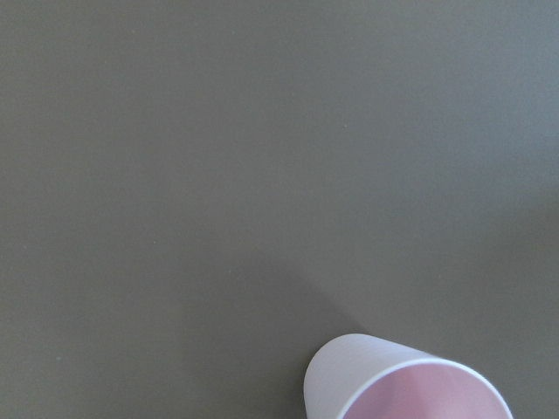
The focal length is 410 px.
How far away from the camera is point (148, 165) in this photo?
22.2cm

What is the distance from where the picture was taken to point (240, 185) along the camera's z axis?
0.23 m

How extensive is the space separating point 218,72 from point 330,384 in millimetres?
174

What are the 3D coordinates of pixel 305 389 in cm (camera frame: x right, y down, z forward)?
(1.4, 9.5, 21.7)

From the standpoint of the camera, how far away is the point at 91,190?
0.711 ft

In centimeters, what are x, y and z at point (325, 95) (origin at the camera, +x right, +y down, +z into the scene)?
(2.7, -6.8, 23.8)

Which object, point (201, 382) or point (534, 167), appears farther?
point (534, 167)

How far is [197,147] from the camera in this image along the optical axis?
0.23 m

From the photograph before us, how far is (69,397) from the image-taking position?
0.21 meters

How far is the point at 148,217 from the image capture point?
8.67 inches

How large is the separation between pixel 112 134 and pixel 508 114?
0.781 ft

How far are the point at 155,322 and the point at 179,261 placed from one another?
1.37 inches

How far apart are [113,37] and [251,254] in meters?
0.14

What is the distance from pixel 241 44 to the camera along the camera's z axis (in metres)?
0.23

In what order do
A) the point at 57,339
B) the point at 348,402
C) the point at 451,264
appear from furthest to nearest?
the point at 451,264 > the point at 57,339 > the point at 348,402

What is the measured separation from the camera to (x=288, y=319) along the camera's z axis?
0.23 meters

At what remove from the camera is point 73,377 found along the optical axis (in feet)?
0.69

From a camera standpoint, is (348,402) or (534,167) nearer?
(348,402)

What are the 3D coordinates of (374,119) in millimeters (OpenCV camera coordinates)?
(56, -55, 242)

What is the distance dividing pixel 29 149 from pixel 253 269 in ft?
0.44

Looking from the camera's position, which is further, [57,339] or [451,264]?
[451,264]

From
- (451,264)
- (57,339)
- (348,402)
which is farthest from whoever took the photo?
(451,264)
